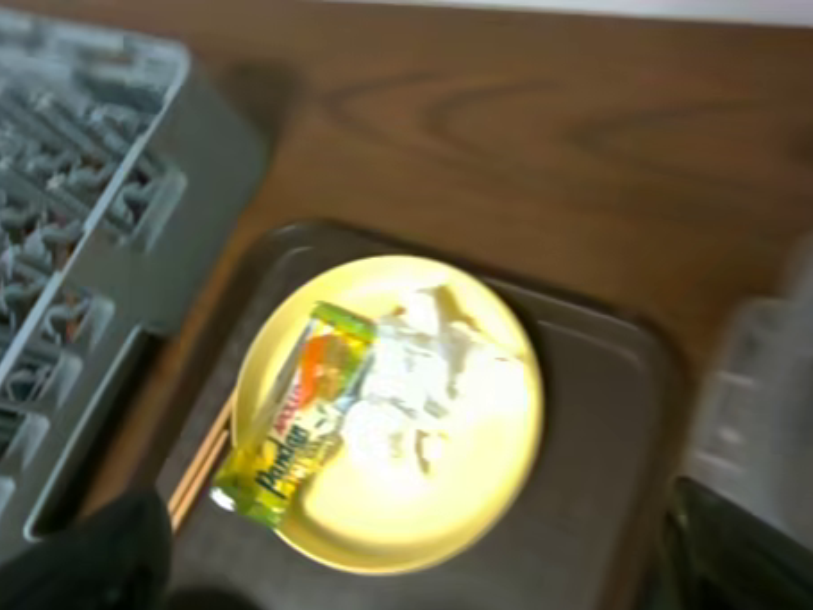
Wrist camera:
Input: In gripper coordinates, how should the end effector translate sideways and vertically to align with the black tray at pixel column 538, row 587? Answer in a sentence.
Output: It's 7.0 cm right and 18.2 cm down in the gripper's frame.
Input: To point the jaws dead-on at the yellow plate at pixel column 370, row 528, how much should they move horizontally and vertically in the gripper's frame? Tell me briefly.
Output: You'd move 2.0 cm left and 17.5 cm down.
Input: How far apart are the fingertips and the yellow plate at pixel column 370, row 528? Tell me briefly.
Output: The gap is 25.2 cm.
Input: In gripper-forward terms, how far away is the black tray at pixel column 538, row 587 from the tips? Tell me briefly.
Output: Around 14.6 cm to go.
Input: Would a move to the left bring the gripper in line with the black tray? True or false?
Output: false
